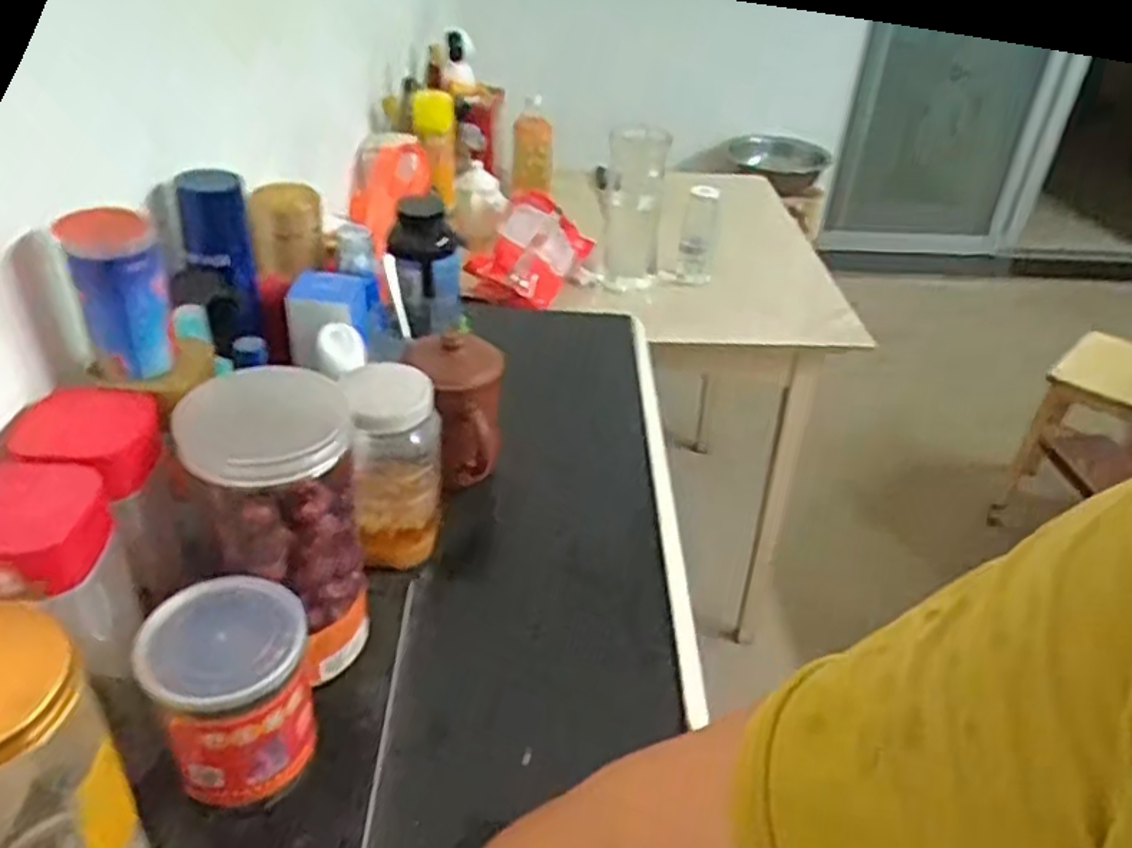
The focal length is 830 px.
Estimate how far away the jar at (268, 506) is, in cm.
55.1
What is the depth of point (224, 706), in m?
0.45
